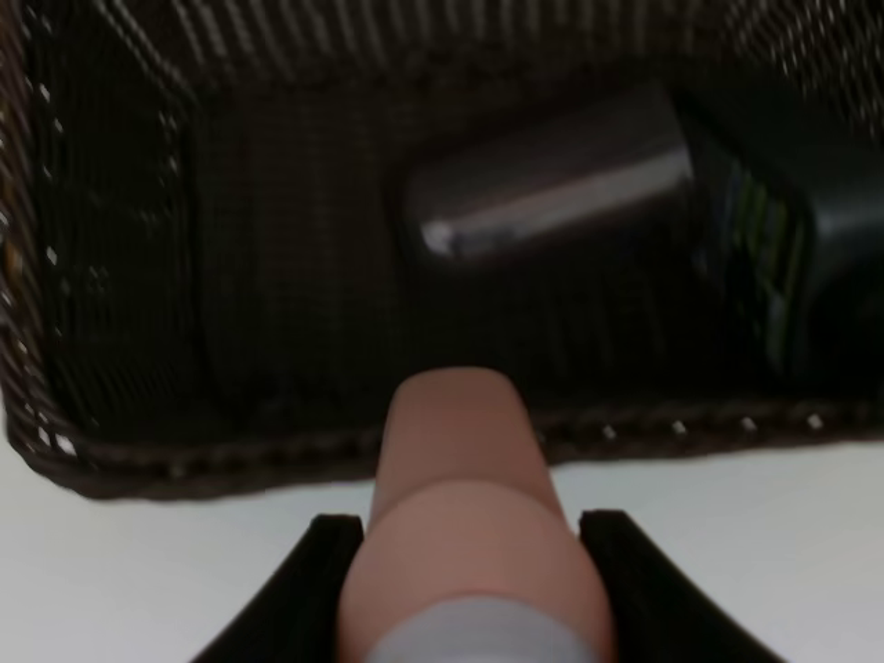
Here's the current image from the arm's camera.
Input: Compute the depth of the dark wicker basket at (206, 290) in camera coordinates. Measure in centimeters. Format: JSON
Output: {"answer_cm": 33.7}
